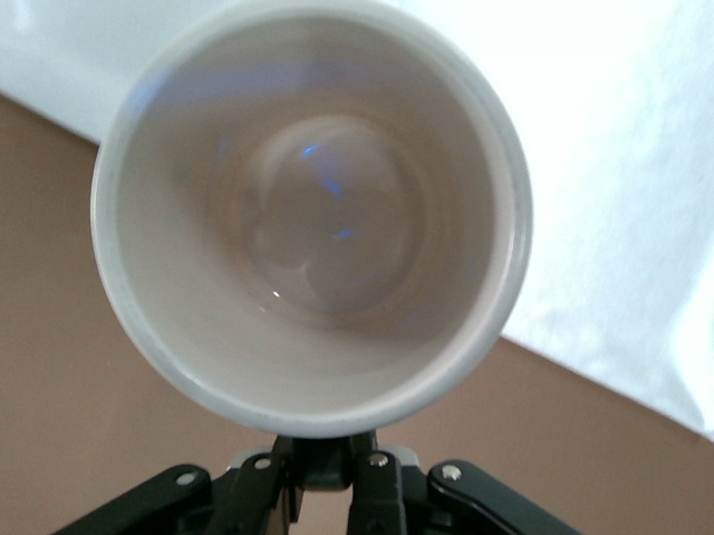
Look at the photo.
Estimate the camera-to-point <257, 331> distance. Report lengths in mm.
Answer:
142 millimetres
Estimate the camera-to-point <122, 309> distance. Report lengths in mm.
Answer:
96 millimetres
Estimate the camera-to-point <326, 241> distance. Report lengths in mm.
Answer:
182 millimetres
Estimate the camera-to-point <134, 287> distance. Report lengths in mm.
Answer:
100 millimetres
